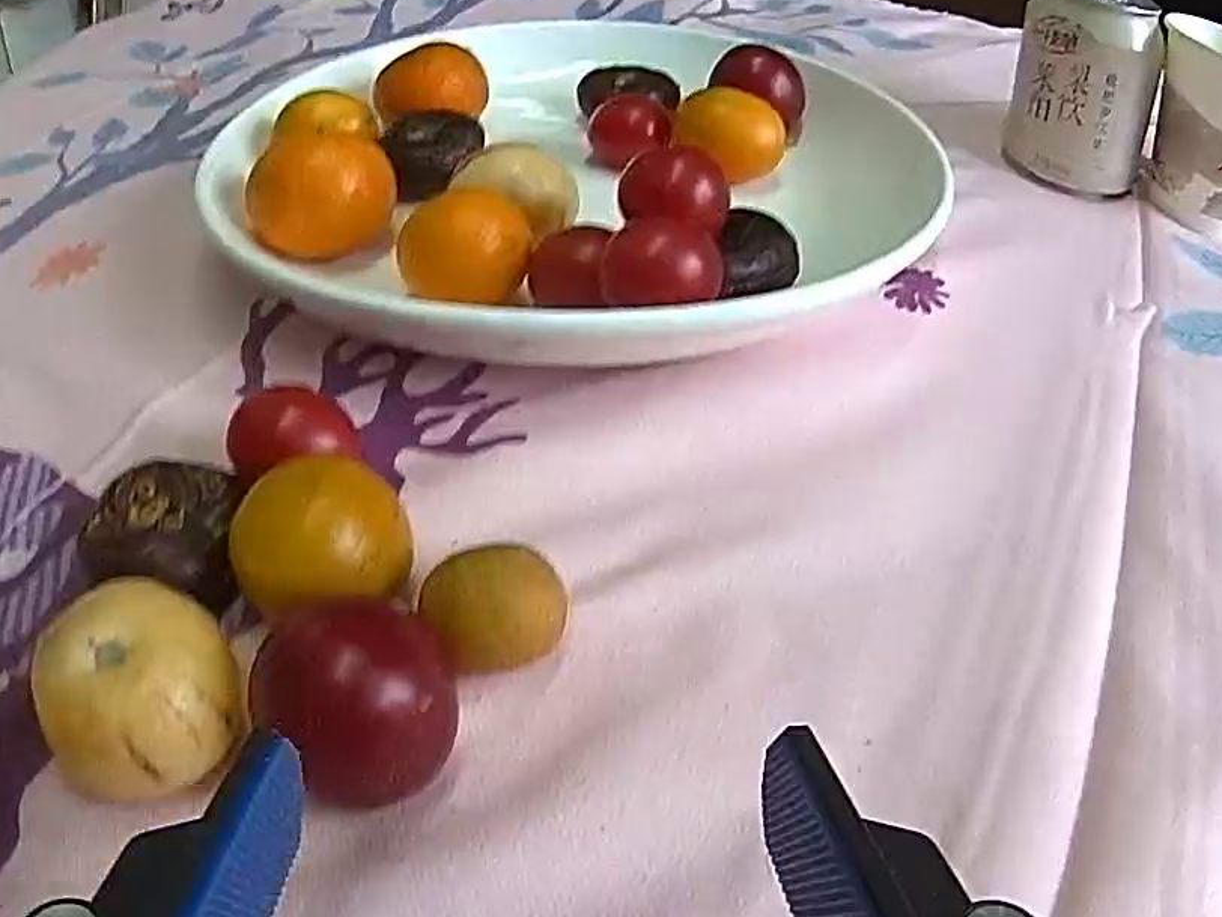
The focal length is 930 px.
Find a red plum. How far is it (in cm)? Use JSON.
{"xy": [354, 700], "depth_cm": 14.7}
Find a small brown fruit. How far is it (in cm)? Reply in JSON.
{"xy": [494, 607], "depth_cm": 17.3}
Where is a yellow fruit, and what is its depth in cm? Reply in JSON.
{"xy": [136, 685], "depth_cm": 15.0}
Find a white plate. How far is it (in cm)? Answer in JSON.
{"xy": [893, 193], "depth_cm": 28.5}
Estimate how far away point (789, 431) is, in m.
0.230
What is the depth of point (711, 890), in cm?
15.0
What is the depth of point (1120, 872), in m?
0.138
